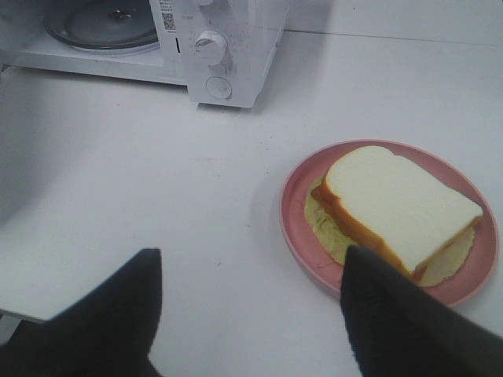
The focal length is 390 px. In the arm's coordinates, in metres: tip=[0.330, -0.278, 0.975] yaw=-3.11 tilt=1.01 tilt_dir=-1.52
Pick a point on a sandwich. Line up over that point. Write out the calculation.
Sandwich: pixel (397, 204)
Going straight down, the gripper lands: below the picture
Error right in the picture ≈ 0.137 m
Error up in the picture ≈ 0.155 m
Picture right, in the arm's axes = (cos(yaw), sin(yaw)) = (cos(-3.11), sin(-3.11)) = (-1.000, -0.032)
Picture up, in the arm's axes = (-sin(yaw), cos(yaw)) = (0.032, -1.000)
Move = error right · picture right + error up · picture up = 0.137 · (-1.000, -0.032) + 0.155 · (0.032, -1.000) = (-0.132, -0.159) m
Goal = tip + move = (0.330, -0.278) + (-0.132, -0.159) = (0.198, -0.437) m
Distance to move = √((-0.132)² + (-0.159)²) = 0.207 m
Lined up before the move (within 0.02 m)? 0.207 ≥ 0.02, so no
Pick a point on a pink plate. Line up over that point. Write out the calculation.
Pink plate: pixel (302, 228)
Going straight down, the gripper lands: below the picture
Error right in the picture ≈ 0.051 m
Error up in the picture ≈ 0.154 m
Picture right, in the arm's axes = (cos(yaw), sin(yaw)) = (cos(-3.11), sin(-3.11)) = (-1.000, -0.032)
Picture up, in the arm's axes = (-sin(yaw), cos(yaw)) = (0.032, -1.000)
Move = error right · picture right + error up · picture up = 0.051 · (-1.000, -0.032) + 0.154 · (0.032, -1.000) = (-0.046, -0.156) m
Goal = tip + move = (0.330, -0.278) + (-0.046, -0.156) = (0.284, -0.434) m
Distance to move = √((-0.046)² + (-0.156)²) = 0.163 m
Lined up before the move (within 0.02 m)? 0.163 ≥ 0.02, so no
